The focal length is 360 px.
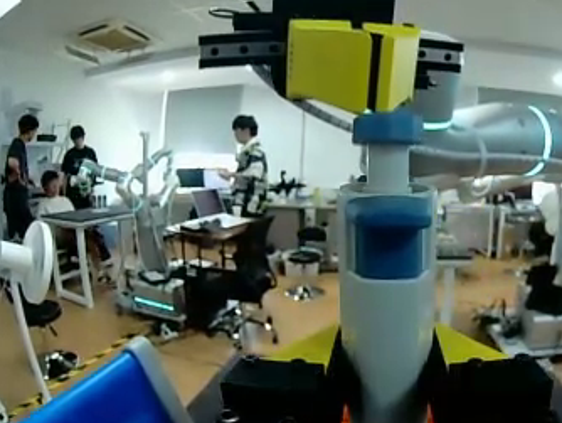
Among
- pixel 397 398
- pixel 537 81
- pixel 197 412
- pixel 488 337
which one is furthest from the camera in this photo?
pixel 537 81

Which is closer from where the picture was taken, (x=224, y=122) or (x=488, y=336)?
(x=488, y=336)

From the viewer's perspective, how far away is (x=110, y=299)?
3.020 meters

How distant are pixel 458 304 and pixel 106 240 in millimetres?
3905

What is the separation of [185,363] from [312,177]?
148.21 inches

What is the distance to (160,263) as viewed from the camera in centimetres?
287.0

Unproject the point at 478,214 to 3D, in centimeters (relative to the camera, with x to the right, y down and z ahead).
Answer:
(277.3, 7.1, 450.5)

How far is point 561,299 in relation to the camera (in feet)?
5.373

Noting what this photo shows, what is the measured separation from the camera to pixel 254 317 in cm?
272.9

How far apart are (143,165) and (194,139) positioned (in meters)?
3.122

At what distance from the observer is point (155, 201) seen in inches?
120.37

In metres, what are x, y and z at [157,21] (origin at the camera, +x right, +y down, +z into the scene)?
(-1.398, -1.860, 3.161)

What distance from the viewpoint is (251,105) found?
5.626m

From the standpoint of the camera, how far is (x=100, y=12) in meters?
2.779

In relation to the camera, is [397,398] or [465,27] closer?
[397,398]

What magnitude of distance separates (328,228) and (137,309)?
7.643 ft

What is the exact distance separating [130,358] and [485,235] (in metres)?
5.213

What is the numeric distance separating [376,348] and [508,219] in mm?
4993

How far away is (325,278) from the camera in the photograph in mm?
3735

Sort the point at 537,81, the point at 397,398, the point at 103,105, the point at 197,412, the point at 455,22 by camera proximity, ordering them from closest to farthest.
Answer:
1. the point at 397,398
2. the point at 197,412
3. the point at 455,22
4. the point at 537,81
5. the point at 103,105

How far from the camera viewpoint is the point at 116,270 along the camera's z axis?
12.401 ft

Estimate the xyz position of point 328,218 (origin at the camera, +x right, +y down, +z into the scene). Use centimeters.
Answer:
(56.3, 8.0, 418.5)

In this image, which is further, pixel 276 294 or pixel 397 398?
pixel 276 294
